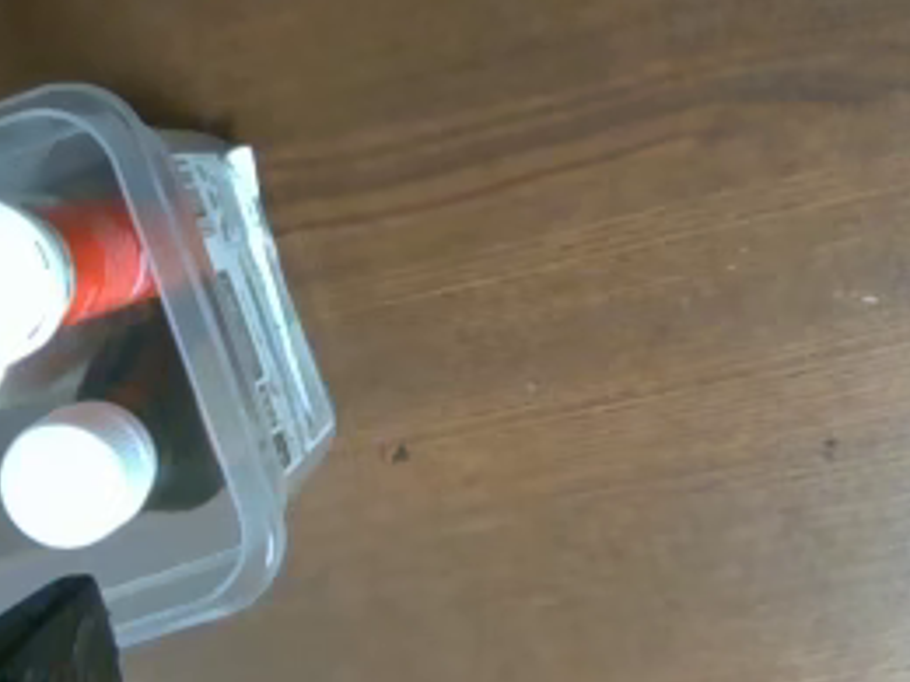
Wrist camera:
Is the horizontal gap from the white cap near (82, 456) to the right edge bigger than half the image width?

Yes

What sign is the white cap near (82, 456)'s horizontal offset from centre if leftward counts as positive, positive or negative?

Positive

